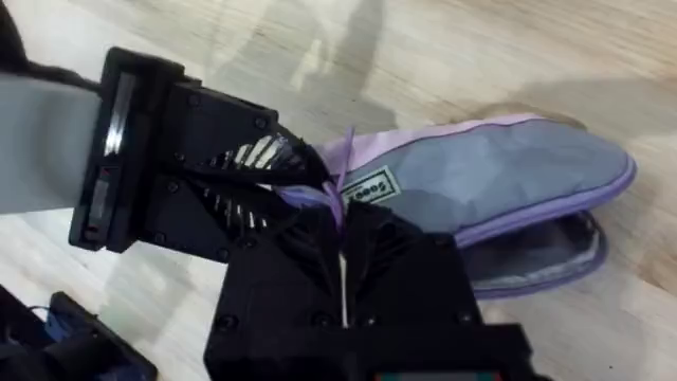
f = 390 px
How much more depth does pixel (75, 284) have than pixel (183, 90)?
I'd say 13.3 inches.
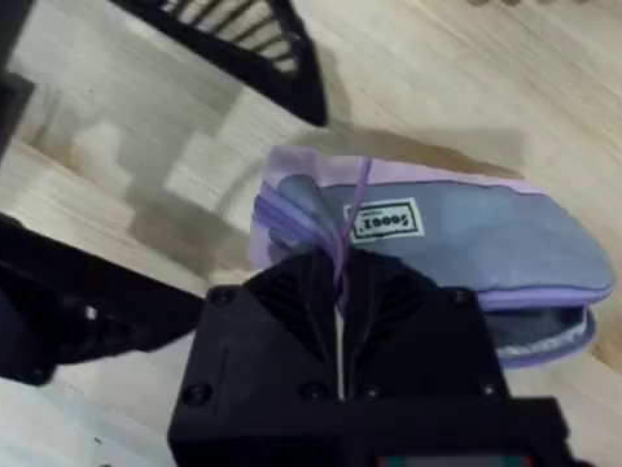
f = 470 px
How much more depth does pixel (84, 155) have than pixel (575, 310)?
I'd say 4.7 inches.
